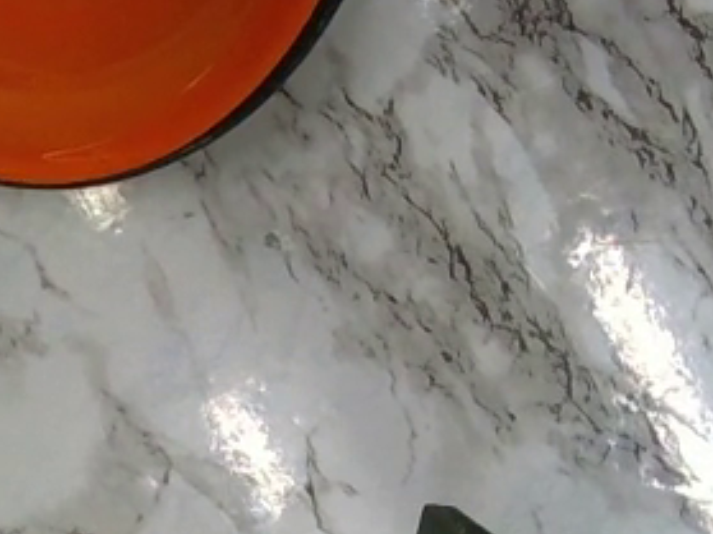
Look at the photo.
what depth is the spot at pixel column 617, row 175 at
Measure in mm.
244 millimeters
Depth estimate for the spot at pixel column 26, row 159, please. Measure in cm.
22.1 centimeters
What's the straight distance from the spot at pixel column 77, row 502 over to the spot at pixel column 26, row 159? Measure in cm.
9.7 centimeters
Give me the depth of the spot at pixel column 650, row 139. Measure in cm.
24.3 centimeters
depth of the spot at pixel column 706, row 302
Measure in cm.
24.6 centimeters
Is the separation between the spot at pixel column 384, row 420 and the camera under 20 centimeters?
no
